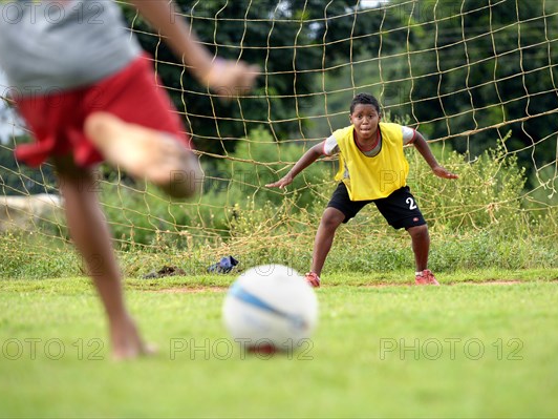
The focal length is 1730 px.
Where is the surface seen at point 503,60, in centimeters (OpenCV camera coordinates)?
(476, -315, 3661)

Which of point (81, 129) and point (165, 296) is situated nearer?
point (81, 129)

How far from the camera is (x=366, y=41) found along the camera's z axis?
37.9 m

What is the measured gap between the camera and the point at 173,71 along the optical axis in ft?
107

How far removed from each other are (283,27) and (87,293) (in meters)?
20.9

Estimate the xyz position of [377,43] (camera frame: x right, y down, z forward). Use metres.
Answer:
(2.16, -3.64, 38.01)

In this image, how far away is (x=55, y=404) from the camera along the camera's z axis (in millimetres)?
5041

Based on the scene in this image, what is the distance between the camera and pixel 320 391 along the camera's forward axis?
5360mm

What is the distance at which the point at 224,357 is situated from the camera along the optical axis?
666 centimetres

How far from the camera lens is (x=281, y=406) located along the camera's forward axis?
16.4 ft

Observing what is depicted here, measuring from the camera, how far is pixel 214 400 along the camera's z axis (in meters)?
5.13

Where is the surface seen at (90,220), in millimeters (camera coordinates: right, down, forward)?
(-693, 39, 6357)

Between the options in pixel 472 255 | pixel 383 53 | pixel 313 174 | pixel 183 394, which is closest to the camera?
pixel 183 394

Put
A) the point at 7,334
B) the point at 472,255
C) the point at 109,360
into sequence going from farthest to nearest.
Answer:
the point at 472,255 → the point at 7,334 → the point at 109,360

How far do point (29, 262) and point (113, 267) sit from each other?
34.8 ft

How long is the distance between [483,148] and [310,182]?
13.3 metres

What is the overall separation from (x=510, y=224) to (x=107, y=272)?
11536mm

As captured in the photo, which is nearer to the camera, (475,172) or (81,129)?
(81,129)

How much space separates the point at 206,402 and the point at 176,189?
0.67 m

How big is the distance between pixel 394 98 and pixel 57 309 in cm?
2849

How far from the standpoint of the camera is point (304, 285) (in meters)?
7.06

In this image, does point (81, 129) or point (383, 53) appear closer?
point (81, 129)

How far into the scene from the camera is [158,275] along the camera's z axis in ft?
50.5
